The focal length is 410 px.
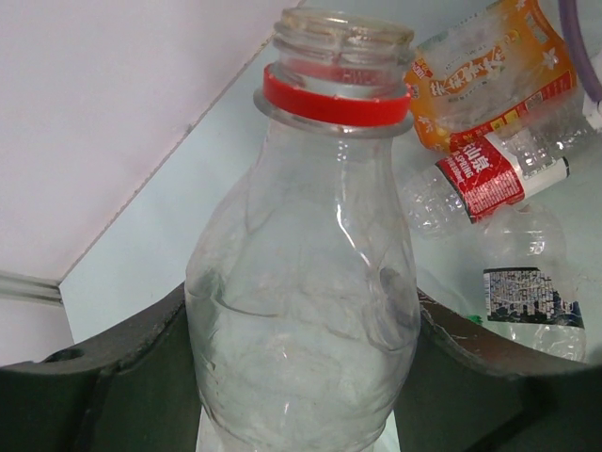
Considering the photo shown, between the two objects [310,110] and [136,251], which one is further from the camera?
[136,251]

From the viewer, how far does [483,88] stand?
13.91 inches

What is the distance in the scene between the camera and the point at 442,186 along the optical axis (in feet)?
1.13

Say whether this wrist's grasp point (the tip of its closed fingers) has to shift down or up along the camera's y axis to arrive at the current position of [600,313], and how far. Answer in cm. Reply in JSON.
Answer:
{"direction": "down", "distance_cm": 4.9}

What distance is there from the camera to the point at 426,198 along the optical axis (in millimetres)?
352

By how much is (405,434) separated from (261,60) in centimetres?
59.5

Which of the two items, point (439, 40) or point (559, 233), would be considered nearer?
point (559, 233)

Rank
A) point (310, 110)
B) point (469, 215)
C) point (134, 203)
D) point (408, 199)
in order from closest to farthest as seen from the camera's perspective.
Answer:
point (310, 110), point (469, 215), point (408, 199), point (134, 203)

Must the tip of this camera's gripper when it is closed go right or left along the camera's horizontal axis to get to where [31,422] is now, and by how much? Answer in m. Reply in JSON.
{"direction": "left", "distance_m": 0.034}

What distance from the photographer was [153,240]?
0.61 m

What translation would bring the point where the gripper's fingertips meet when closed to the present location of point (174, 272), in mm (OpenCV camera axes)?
(-174, 46, 410)

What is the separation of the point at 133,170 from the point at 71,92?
0.504ft

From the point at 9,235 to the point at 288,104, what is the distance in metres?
0.69

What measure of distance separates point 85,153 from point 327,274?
61.3cm

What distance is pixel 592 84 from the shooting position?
21.4 cm

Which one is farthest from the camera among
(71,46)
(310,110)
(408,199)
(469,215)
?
(71,46)

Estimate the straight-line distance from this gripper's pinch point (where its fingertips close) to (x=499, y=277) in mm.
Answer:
216

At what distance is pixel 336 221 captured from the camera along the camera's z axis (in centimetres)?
9.0

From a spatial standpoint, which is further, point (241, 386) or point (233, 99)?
point (233, 99)

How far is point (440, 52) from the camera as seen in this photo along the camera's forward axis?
391 mm

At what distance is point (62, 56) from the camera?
1.657ft

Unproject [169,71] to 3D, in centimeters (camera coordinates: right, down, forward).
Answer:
(-18.9, -22.3, 58.6)

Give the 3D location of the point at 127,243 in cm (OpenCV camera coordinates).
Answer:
(-27.1, 2.7, 63.6)

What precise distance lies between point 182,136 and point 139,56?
0.464 feet

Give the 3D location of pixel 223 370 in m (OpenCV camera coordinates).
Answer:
(-0.018, 0.034, 0.096)

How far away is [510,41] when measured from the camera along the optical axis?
0.34 m

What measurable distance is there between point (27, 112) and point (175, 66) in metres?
0.20
